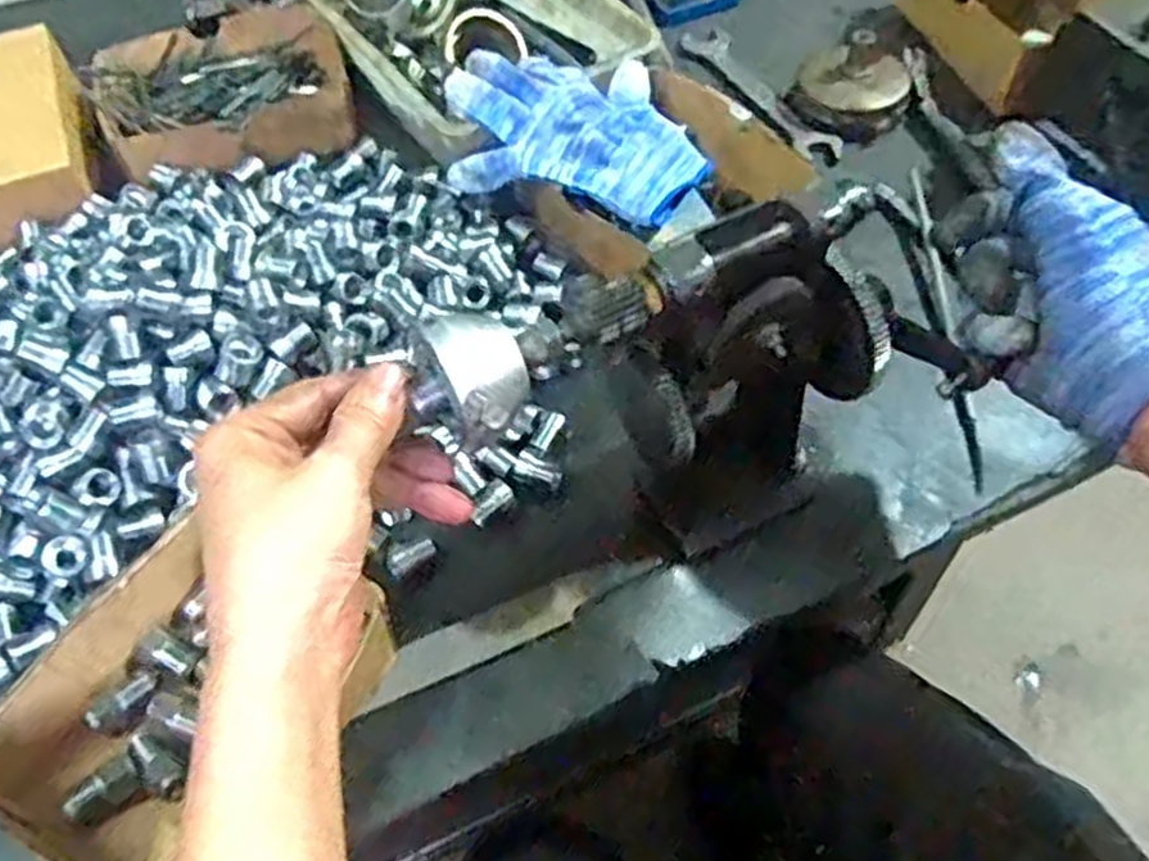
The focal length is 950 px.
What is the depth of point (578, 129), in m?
0.589
